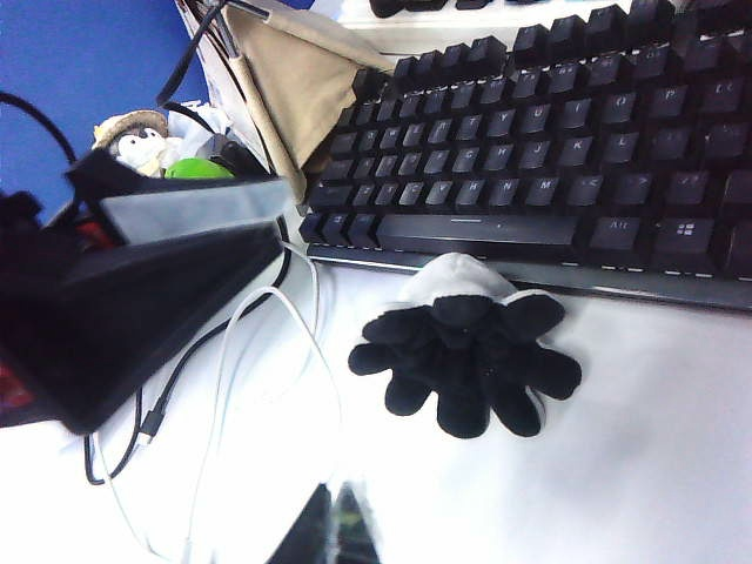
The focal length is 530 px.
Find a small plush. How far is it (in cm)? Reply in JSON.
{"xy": [458, 337], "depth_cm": 21.3}
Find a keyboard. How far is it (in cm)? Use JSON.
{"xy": [578, 158], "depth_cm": 22.8}
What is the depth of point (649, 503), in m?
0.19
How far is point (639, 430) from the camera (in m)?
0.20
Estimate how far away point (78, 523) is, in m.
0.40
